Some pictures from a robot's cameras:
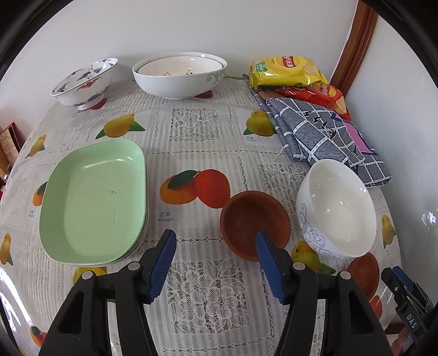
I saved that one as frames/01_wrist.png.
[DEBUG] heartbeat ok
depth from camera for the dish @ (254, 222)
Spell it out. one hundred sixty-nine millimetres
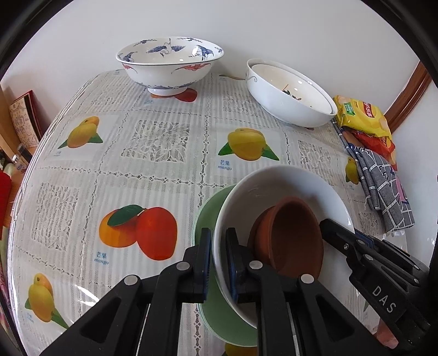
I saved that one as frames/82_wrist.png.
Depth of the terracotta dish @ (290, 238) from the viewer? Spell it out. one hundred twenty-three millimetres
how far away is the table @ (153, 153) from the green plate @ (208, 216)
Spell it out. one hundred fifteen millimetres
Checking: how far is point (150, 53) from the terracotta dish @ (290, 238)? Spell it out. three hundred seventy-nine millimetres
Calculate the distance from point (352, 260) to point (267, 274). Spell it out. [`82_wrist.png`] eighty-four millimetres
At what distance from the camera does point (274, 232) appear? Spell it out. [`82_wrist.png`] one hundred twenty-five millimetres
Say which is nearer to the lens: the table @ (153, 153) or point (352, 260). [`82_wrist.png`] point (352, 260)
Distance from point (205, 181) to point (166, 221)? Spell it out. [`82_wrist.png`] sixty-two millimetres
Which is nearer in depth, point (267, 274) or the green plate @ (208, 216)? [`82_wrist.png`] point (267, 274)
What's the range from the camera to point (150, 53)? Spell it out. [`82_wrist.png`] two hundred thirty-two millimetres
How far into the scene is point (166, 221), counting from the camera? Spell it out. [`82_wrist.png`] one hundred sixty millimetres
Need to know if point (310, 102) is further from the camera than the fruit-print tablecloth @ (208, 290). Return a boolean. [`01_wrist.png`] true
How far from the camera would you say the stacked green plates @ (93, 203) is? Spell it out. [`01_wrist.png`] one hundred fifty-six millimetres
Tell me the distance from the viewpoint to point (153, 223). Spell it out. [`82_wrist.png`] one hundred fifty-six millimetres
